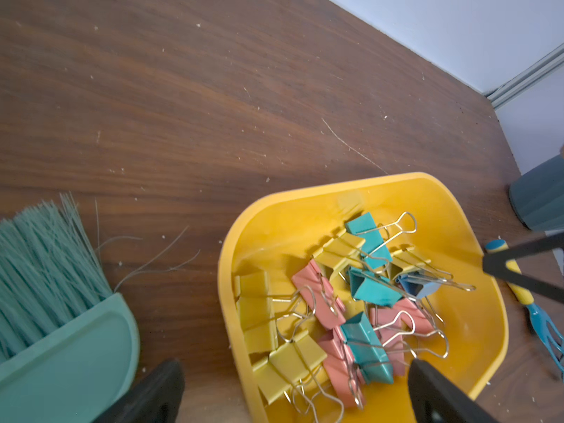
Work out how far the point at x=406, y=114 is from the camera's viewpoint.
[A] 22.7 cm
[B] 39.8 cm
B
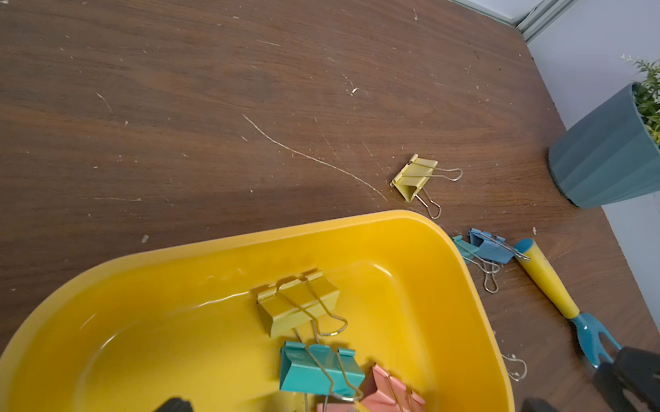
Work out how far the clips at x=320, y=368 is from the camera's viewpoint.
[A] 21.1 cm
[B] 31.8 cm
A
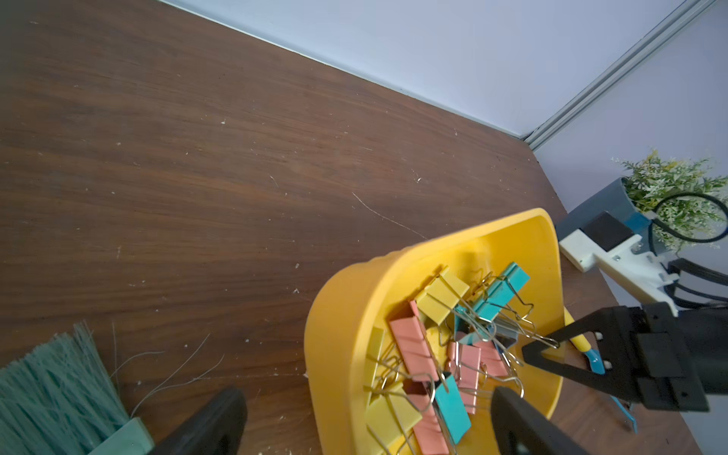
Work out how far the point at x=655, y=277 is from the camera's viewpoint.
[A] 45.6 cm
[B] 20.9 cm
B
